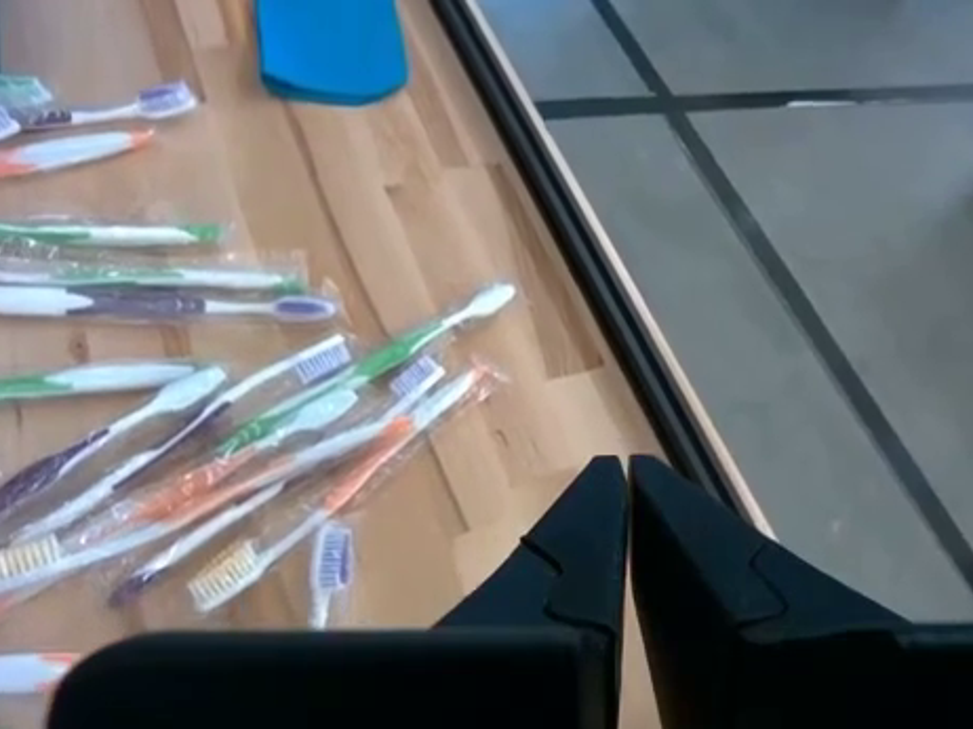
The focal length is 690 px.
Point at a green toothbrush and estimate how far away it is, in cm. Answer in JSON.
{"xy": [495, 296], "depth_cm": 41.1}
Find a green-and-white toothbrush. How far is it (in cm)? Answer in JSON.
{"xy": [125, 376], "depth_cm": 32.8}
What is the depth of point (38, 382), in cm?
31.7
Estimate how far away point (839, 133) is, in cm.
227.1
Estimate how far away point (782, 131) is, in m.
2.171
